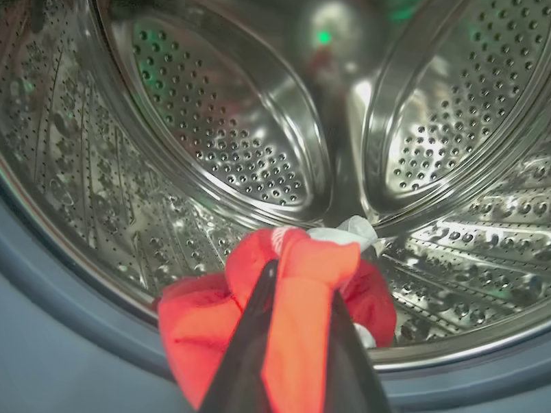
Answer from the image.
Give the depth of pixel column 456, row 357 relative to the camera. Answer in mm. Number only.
154
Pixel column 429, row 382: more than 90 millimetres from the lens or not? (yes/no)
yes
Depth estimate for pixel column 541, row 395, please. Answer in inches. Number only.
5.0
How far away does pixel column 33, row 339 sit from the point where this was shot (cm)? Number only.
14.4
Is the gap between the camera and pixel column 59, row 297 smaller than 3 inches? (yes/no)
no
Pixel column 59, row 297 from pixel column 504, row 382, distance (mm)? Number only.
216
